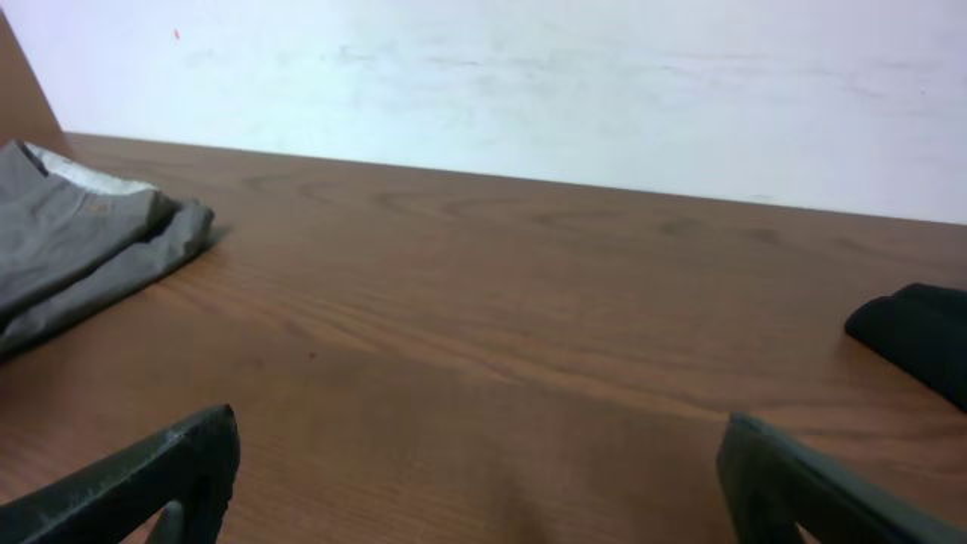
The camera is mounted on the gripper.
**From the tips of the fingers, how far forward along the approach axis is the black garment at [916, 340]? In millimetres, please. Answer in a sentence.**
Depth-wise, along the approach, the black garment at [916, 340] lies in front of the fingers by 213mm.

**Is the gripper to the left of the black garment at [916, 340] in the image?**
yes

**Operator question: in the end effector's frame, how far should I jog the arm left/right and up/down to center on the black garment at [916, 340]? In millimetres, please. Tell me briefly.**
You'd move 298mm to the right and 111mm down.

